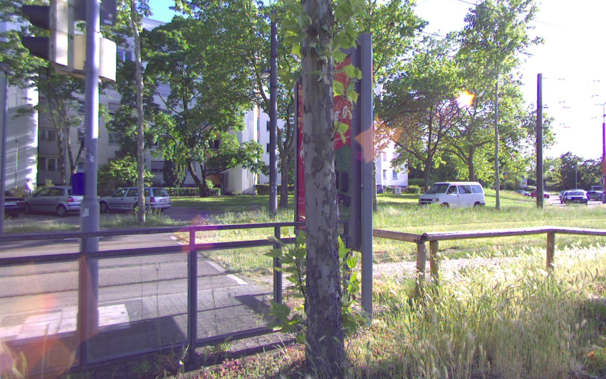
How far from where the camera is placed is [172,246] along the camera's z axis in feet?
29.3

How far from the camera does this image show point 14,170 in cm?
3171

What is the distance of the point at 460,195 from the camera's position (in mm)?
24756

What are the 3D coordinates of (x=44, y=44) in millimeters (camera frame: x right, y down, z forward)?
(-2225, -1206, 3324)

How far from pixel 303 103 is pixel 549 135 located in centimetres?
4011

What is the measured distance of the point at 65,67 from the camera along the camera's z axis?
11.3 feet

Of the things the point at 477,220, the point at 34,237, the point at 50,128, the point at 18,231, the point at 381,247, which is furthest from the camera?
the point at 50,128

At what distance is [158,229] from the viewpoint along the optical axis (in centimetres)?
1174

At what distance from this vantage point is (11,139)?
31777mm

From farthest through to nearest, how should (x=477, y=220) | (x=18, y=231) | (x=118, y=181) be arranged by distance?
(x=118, y=181), (x=477, y=220), (x=18, y=231)

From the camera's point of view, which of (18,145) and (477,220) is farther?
(18,145)

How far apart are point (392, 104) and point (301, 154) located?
32372 millimetres

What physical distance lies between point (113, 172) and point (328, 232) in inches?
1406

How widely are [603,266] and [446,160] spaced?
48747 mm

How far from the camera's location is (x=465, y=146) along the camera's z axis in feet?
135

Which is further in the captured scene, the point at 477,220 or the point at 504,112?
the point at 504,112

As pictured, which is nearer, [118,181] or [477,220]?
[477,220]

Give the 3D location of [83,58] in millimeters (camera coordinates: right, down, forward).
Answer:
(-1982, -1135, 3483)

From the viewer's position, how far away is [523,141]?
38652 millimetres

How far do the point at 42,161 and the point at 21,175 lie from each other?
5.36 meters

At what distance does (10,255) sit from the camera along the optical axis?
7.67 meters

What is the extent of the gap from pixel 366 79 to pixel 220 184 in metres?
44.0

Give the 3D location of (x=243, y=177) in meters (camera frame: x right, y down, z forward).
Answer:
(-6.67, -1.28, 43.42)
